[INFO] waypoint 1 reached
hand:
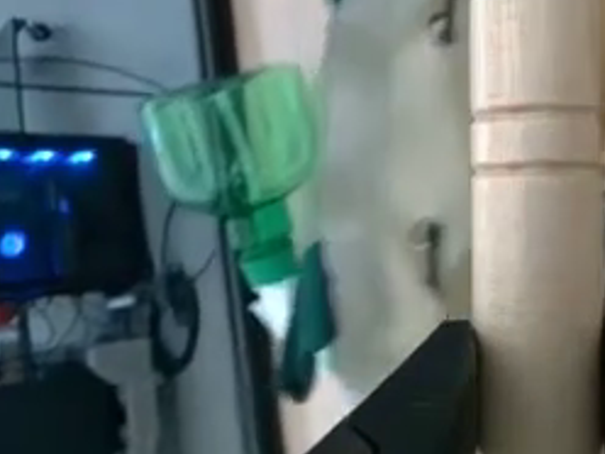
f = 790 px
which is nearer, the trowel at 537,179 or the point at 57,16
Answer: The trowel at 537,179.
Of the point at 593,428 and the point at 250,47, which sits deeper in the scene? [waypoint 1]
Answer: The point at 250,47.
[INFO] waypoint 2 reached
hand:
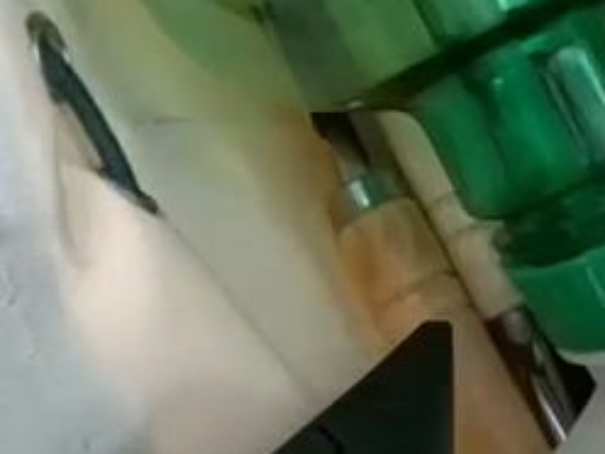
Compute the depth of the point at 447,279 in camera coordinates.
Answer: About 116 millimetres.
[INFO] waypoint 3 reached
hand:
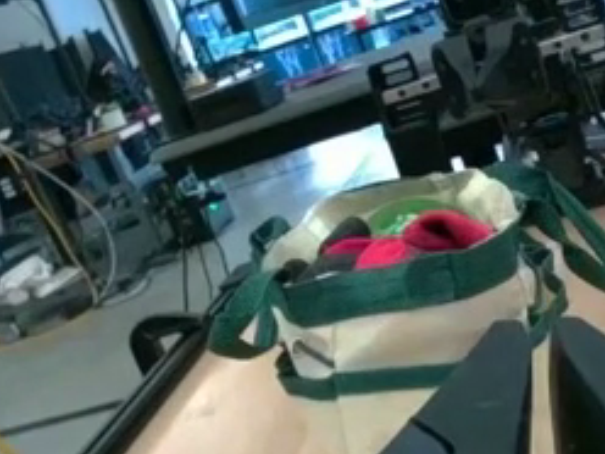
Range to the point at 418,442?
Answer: About 70 millimetres.
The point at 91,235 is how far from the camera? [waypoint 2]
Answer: About 82 millimetres.
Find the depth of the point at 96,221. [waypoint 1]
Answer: About 2549 millimetres.
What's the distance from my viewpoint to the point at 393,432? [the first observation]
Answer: About 72 millimetres.
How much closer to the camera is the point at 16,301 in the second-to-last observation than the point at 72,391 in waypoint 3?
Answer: 3424 millimetres.
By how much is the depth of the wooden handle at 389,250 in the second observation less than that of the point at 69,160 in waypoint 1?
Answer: 2429 millimetres.
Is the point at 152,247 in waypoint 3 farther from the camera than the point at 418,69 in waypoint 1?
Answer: Yes.
